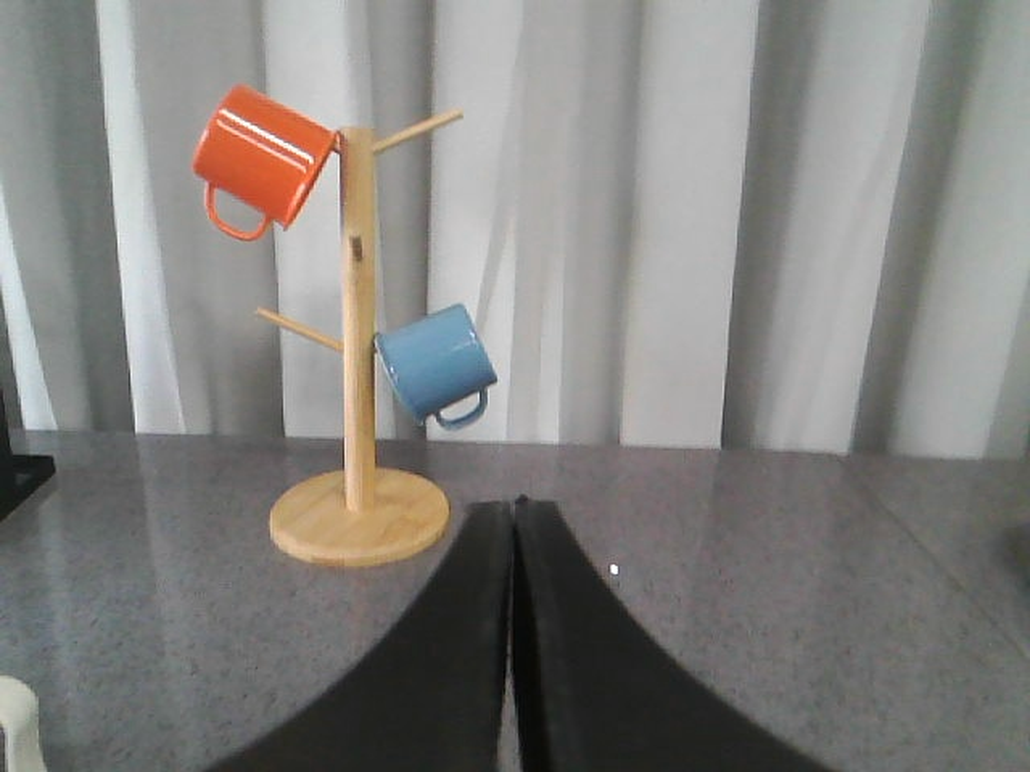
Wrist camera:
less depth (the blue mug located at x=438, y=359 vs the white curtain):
The blue mug.
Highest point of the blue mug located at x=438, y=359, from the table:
6.3 in.
